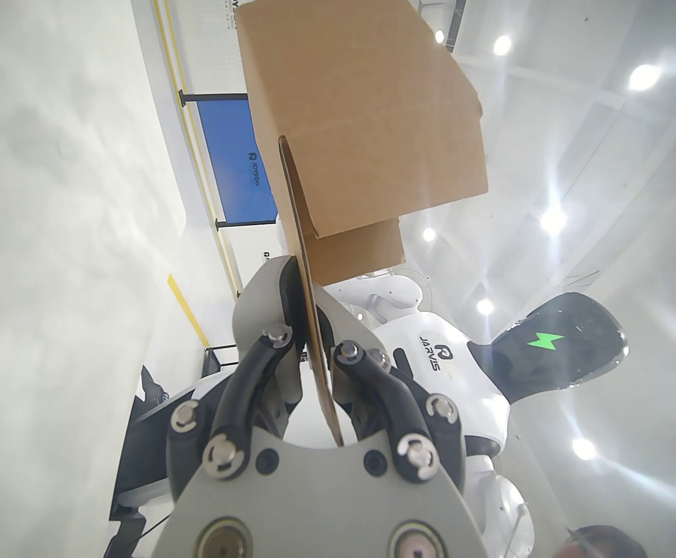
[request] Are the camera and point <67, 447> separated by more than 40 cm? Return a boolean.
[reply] False
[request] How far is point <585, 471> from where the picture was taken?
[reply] ~3.057 m.
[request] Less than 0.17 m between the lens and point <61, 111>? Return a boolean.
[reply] False
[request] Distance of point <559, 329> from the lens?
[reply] ~0.466 m.
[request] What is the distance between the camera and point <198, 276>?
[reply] ~2.547 m.
